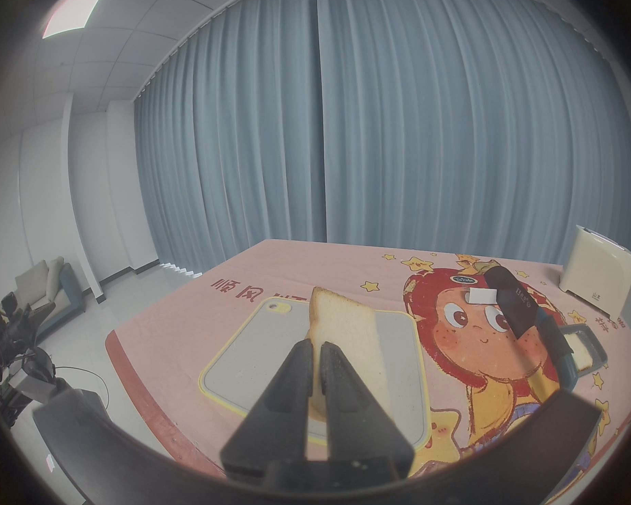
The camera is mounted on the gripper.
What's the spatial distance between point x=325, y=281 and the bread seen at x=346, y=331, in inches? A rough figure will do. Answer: Approximately 11 inches.
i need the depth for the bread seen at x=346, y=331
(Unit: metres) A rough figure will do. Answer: Approximately 0.10 metres.
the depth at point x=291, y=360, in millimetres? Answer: Approximately 72 millimetres.
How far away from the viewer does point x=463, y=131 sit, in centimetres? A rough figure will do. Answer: Approximately 61 centimetres.
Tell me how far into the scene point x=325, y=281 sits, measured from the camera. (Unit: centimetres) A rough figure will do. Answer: Approximately 37 centimetres.
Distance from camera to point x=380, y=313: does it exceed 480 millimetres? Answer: Nope.
